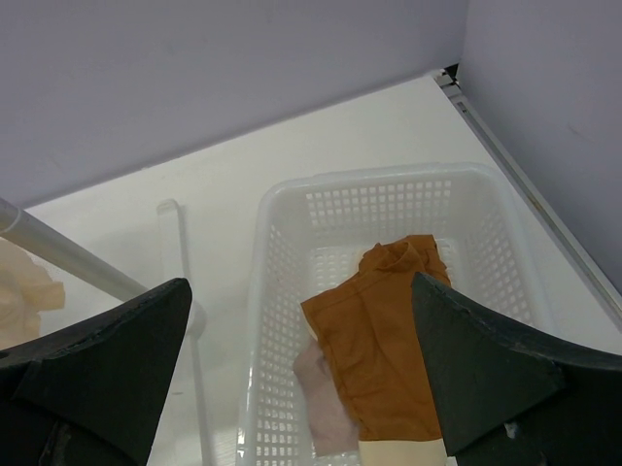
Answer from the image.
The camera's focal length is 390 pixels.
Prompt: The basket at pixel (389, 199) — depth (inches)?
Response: From the lens, the basket at pixel (389, 199) is about 17.4 inches away.

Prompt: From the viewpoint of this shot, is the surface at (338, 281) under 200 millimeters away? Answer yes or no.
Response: no

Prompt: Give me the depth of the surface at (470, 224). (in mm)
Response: From the viewpoint of this photo, the surface at (470, 224) is 436 millimeters away.

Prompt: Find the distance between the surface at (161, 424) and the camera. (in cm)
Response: The depth of the surface at (161, 424) is 42.4 centimeters.

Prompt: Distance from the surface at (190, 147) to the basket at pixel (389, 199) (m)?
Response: Going straight from the basket at pixel (389, 199) to the surface at (190, 147) covers 0.365 meters.

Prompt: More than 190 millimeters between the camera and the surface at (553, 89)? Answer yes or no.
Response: yes

